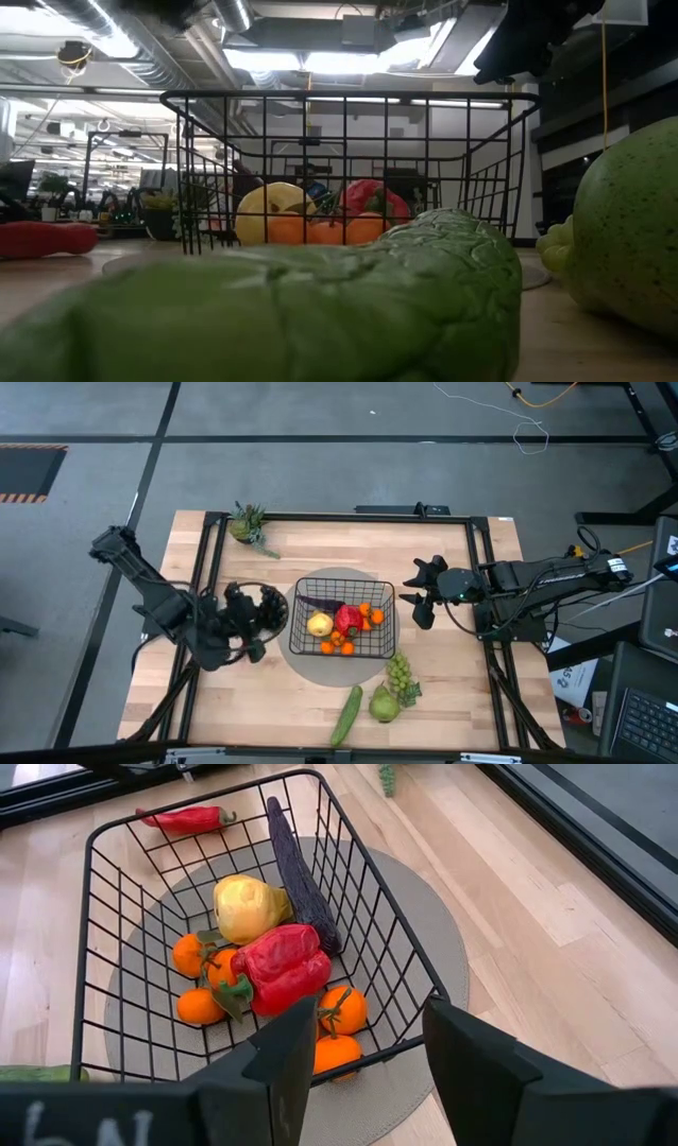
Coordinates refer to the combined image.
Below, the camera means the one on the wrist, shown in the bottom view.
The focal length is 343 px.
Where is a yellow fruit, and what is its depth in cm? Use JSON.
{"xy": [249, 907], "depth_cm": 32.1}
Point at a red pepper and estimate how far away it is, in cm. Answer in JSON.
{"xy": [282, 966], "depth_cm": 28.8}
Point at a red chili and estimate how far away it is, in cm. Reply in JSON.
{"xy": [181, 817], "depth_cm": 46.1}
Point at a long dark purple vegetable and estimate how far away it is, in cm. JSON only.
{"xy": [302, 876], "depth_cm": 34.5}
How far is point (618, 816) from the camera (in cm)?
166.5
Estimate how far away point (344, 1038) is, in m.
0.297
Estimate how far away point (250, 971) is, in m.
0.285
